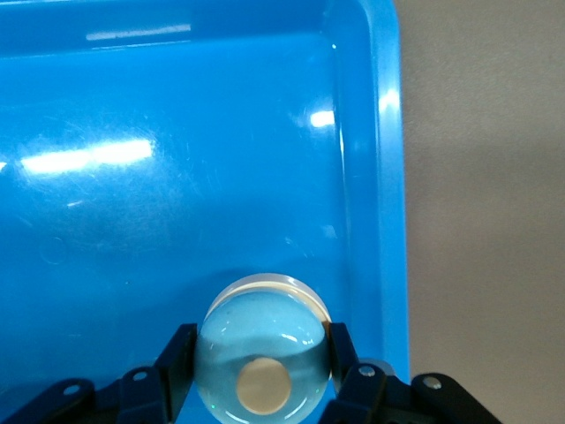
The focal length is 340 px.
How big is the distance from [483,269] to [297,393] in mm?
145

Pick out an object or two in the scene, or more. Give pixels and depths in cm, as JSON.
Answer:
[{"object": "blue bell", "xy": [263, 353], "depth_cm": 12.6}]

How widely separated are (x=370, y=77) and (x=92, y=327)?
21.2cm

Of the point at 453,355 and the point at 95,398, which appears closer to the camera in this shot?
the point at 95,398

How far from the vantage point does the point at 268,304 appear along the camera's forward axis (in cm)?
13.7

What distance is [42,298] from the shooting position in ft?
0.667

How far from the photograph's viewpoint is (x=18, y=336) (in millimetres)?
207

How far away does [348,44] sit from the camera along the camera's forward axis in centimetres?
17.6

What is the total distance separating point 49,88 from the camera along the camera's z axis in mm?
186

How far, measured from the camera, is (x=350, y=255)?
19.8 cm

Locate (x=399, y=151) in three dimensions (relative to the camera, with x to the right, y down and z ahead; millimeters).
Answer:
(56, -30, 166)

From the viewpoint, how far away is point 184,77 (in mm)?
186

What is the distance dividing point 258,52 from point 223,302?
0.432 feet

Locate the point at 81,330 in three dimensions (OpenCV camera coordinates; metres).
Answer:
(-0.124, 0.072, 0.207)

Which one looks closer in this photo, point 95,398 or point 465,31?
point 95,398

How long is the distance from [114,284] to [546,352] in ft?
0.895

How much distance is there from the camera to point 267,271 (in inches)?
7.91

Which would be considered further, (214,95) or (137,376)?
(214,95)
